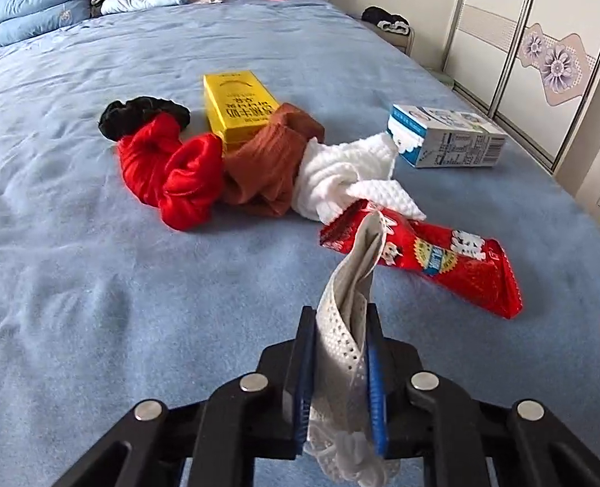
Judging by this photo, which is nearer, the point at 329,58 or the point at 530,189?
the point at 530,189

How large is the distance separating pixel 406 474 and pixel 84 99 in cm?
49.3

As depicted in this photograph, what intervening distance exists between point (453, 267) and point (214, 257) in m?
0.12

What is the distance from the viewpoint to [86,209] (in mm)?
207

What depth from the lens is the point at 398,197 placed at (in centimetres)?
17.7

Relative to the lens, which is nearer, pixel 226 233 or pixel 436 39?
pixel 226 233

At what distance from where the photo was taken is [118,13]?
1082 millimetres

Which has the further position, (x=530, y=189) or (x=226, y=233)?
(x=530, y=189)

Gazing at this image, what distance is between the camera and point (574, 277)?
0.19 m

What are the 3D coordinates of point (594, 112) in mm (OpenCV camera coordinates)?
(1187, -534, 955)

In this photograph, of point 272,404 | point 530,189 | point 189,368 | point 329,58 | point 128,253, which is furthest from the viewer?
point 329,58

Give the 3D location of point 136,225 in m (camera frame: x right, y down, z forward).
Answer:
(-0.102, -0.010, 0.198)

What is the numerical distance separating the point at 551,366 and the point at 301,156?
0.18m

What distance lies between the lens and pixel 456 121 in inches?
11.05

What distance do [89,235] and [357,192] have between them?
0.17 m

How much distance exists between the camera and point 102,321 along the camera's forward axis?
0.15m

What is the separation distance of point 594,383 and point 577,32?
1598 millimetres

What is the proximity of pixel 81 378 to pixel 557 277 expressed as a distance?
284 mm

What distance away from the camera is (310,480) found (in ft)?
0.34

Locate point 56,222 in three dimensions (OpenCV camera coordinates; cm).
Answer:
(-16.8, -1.2, 19.5)

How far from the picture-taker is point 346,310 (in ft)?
0.35

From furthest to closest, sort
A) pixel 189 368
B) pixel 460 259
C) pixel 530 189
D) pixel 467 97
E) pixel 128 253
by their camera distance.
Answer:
pixel 467 97 → pixel 530 189 → pixel 128 253 → pixel 460 259 → pixel 189 368

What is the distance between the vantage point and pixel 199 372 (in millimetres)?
135
